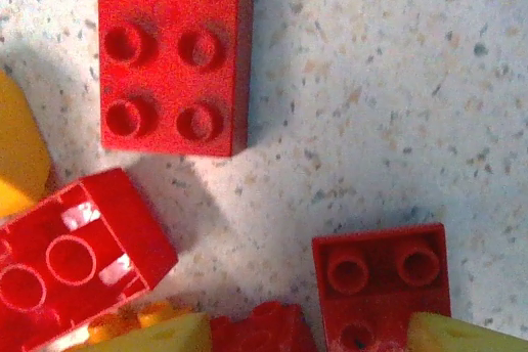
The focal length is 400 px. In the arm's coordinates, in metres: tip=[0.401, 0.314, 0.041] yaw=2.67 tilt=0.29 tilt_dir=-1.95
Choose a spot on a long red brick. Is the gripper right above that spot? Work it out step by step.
Long red brick: at (175, 42)
Where the gripper would land: (310, 287)
Error right in the image ~ -0.027 m
Error up in the image ~ 0.066 m
Image right, in the arm's axes = (cos(yaw), sin(yaw)) = (cos(2.67), sin(2.67)) = (-0.891, 0.454)
Image up, in the arm's axes = (-sin(yaw), cos(yaw)) = (-0.454, -0.891)
Move = error right * image right + error up * image up = -0.027 * (-0.891, 0.454) + 0.066 * (-0.454, -0.891) = (-0.006, -0.071) m
Target = tip + move = (0.401, 0.314) + (-0.006, -0.071) = (0.395, 0.243) m
Distance to move = sqrt((-0.006)**2 + (-0.071)**2) = 0.071 m
Lined up (within 0.02 m)? 0.071 >= 0.02, so no
